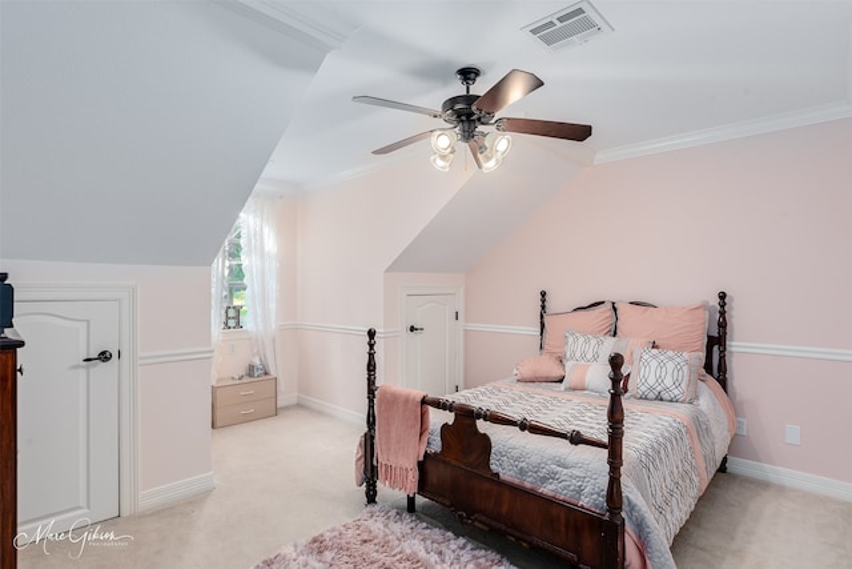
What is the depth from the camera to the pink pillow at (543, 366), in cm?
357.8
